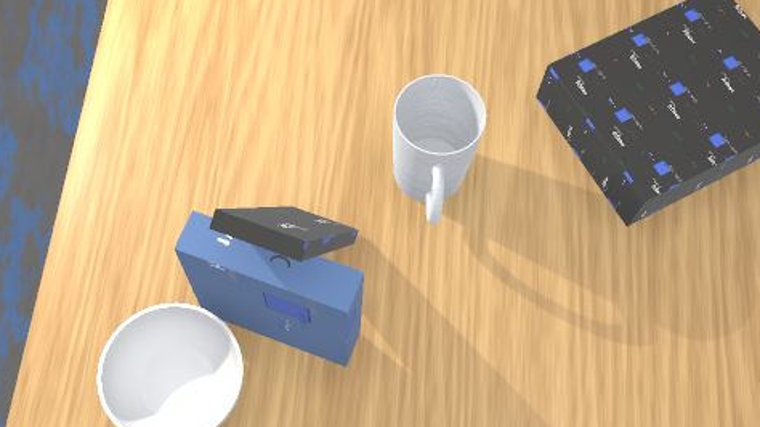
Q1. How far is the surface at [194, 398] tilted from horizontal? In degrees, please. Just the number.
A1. 0

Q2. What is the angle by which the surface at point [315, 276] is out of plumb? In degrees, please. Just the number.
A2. 90

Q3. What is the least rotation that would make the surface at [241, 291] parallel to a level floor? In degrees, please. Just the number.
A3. 90

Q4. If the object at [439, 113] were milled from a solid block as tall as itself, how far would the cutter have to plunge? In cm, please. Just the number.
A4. 9.8

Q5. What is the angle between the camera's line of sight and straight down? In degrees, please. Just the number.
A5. 25

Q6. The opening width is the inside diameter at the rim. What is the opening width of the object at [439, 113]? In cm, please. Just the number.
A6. 7.4

